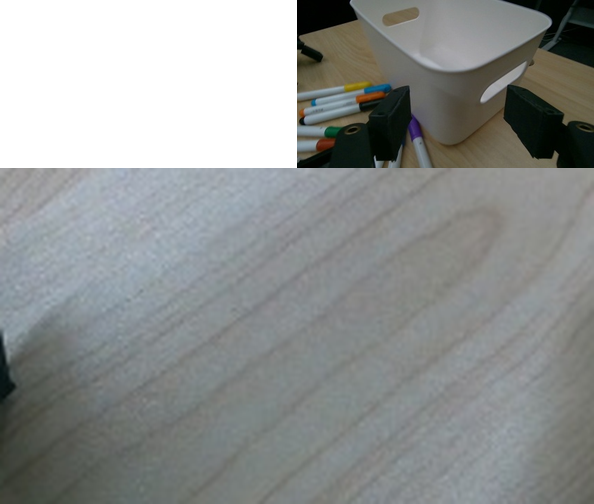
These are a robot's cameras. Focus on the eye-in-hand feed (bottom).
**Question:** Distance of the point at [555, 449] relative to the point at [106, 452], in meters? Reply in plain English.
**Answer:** From the point at [106, 452] to the point at [555, 449] it is 0.06m.

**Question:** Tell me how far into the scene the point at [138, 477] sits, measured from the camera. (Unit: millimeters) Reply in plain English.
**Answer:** In this image, the depth of the point at [138, 477] is roughly 92mm.

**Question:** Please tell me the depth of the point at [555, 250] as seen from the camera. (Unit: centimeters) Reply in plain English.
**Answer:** In this image, the depth of the point at [555, 250] is roughly 10cm.

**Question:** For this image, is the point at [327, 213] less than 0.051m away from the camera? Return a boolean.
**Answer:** False

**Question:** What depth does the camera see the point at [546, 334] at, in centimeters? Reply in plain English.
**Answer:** The camera is separated from the point at [546, 334] by 10cm.

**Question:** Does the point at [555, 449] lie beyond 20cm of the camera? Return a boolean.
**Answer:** False

